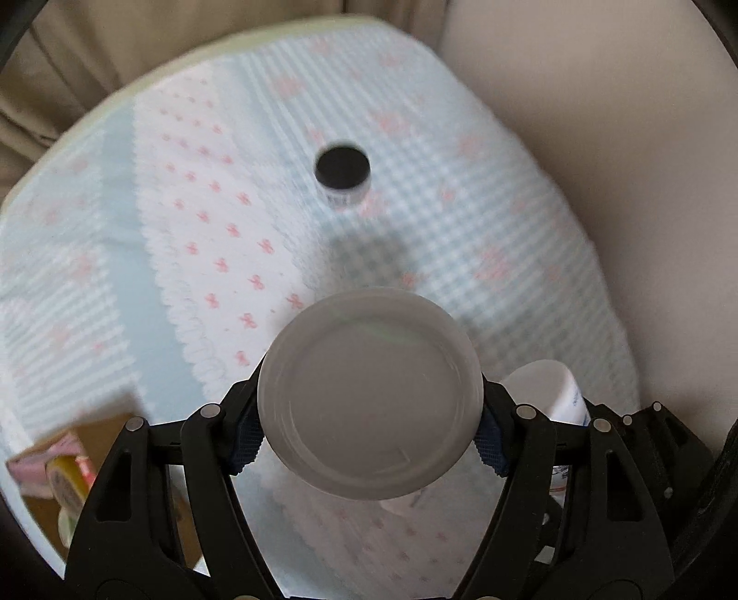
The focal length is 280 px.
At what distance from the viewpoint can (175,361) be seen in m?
0.223

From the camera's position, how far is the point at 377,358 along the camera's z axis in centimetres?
9.4

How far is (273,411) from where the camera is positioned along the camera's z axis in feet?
0.282

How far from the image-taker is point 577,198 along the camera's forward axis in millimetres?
406

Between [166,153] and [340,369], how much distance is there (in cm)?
38.2

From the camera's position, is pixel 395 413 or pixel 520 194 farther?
pixel 520 194

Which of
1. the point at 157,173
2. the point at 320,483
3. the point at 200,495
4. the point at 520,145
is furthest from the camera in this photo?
the point at 520,145

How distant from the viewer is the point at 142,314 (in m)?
0.228

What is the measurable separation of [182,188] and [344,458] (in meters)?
0.333

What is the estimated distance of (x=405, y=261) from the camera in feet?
0.907

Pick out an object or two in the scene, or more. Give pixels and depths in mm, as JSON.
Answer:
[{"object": "green-labelled bottle", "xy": [369, 393], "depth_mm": 89}, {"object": "black lid", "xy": [342, 173], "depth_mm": 258}, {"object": "tablecloth", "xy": [221, 258], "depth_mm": 255}]

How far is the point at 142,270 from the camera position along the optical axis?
0.782 feet

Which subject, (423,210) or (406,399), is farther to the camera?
(423,210)

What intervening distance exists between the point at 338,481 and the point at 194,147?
0.387 m

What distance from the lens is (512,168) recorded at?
33.2cm

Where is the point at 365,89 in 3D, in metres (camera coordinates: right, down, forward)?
(-0.006, -0.291, 0.337)

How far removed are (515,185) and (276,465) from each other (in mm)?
425

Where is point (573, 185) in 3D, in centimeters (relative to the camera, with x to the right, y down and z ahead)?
(38.4, -19.6, 40.4)
